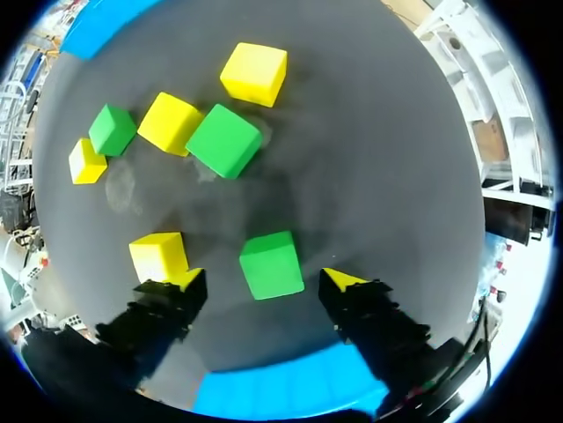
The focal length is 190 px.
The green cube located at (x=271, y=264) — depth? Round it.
About 9 centimeters.
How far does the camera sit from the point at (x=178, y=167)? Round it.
About 11 centimeters.
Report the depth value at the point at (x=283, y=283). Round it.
About 9 centimeters.
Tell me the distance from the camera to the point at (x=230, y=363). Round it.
About 14 centimeters.
